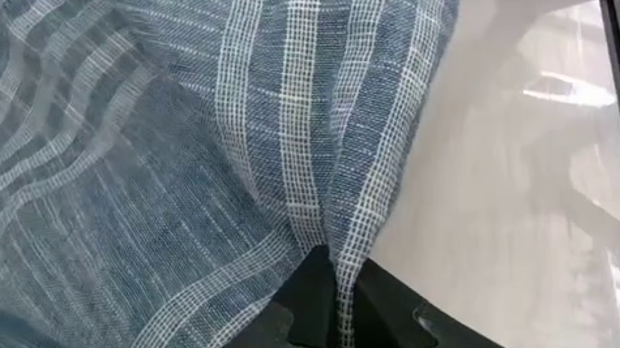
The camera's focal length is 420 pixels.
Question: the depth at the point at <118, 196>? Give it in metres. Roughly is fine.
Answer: 0.18 m.

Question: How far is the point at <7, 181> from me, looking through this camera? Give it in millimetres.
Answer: 185 mm.

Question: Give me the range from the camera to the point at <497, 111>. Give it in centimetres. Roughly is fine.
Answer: 28 cm.

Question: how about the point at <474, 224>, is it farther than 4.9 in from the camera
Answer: Yes.

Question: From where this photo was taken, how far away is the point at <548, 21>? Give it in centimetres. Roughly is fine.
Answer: 33 cm.

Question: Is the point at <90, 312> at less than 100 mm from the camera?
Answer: No.

